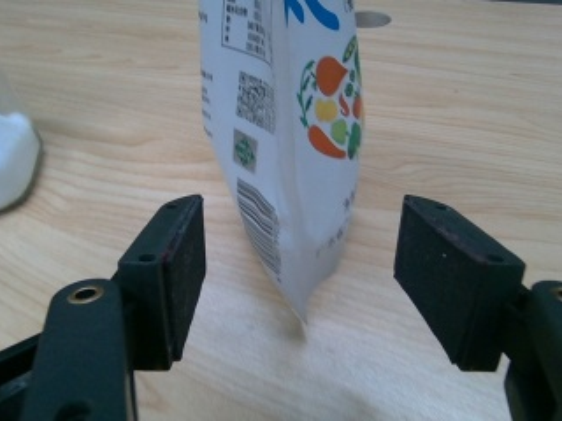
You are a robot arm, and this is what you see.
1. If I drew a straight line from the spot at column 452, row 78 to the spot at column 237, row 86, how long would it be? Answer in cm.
about 21.8 cm
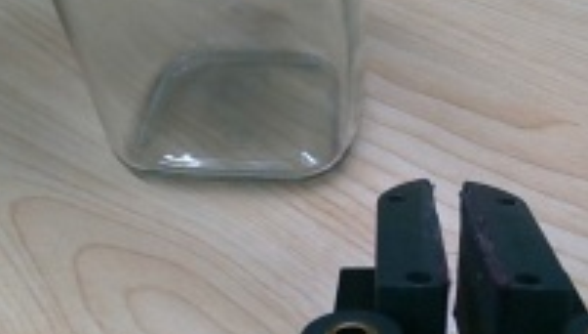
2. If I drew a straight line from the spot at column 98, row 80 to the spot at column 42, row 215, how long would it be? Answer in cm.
about 4.4 cm
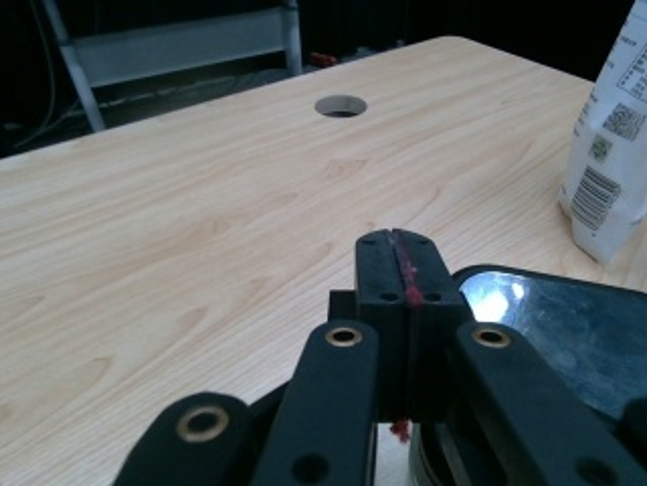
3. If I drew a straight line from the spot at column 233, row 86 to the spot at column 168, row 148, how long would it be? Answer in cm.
about 142.4 cm
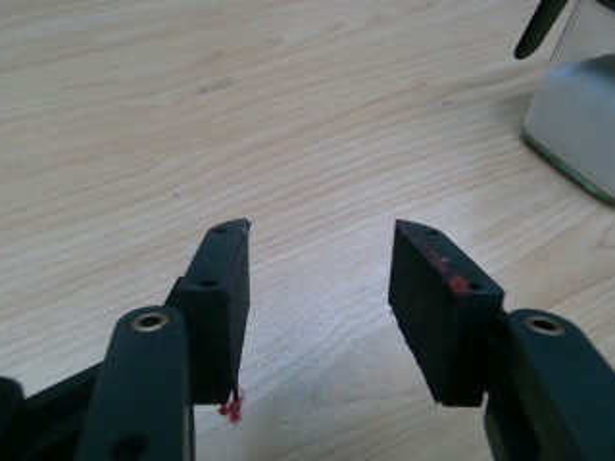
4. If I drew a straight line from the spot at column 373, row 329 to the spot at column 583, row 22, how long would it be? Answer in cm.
about 15.7 cm
